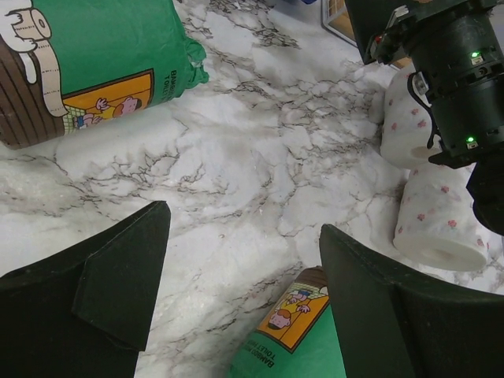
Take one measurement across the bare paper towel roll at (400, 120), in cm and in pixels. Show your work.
Real size: about 11.9 cm
Edges: (389, 87), (416, 165)
Apparent size = sqrt((416 - 389)^2 + (165 - 87)^2) = 83 px
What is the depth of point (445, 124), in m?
0.25
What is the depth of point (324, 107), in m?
0.39
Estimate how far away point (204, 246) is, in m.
0.28
